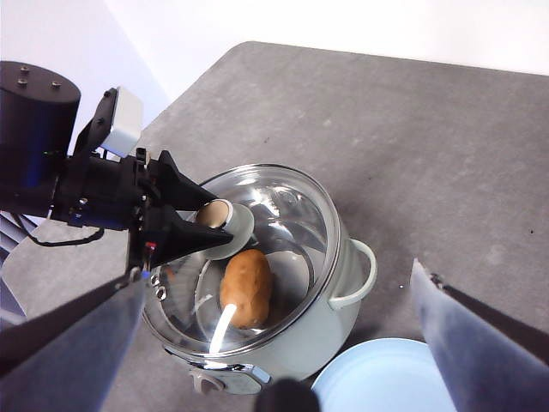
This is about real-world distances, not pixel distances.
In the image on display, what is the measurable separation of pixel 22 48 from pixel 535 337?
152.1 centimetres

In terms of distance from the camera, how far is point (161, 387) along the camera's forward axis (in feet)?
1.652

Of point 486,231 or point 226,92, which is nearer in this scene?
point 486,231

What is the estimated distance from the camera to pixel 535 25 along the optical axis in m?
0.566

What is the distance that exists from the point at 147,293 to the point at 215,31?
34.24 inches

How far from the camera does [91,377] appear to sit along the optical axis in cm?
9.5

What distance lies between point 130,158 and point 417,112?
0.486 m

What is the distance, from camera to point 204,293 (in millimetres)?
518

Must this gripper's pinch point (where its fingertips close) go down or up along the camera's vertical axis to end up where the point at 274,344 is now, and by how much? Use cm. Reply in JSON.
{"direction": "down", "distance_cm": 10.4}

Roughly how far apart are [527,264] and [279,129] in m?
0.467

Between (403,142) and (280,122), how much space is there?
0.811 ft

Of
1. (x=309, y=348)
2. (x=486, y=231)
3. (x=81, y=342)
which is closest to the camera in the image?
(x=81, y=342)

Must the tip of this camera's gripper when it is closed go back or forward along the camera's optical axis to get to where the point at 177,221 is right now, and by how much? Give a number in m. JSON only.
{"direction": "forward", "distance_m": 0.208}

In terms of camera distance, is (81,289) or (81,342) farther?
(81,289)

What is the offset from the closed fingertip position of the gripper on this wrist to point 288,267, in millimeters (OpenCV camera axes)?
(10, 60, 398)

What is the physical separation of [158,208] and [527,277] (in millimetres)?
408

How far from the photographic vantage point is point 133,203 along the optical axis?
33.1 cm

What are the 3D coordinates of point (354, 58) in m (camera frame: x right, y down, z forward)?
(0.153, -0.304, 0.808)

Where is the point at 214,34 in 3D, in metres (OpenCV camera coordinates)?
(-0.187, -0.478, 1.092)

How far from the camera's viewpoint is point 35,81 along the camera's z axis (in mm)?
261

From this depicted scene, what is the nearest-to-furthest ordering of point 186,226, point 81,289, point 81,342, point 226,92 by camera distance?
1. point 81,342
2. point 186,226
3. point 81,289
4. point 226,92

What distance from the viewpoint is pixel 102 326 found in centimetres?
9.9

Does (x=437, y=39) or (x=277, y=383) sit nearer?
(x=277, y=383)

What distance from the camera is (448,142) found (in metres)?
0.593

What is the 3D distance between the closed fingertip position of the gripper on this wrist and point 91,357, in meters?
0.061

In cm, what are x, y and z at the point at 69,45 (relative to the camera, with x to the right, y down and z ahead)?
(-71.3, -53.6, 131.0)

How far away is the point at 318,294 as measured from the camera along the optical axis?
1.194 feet
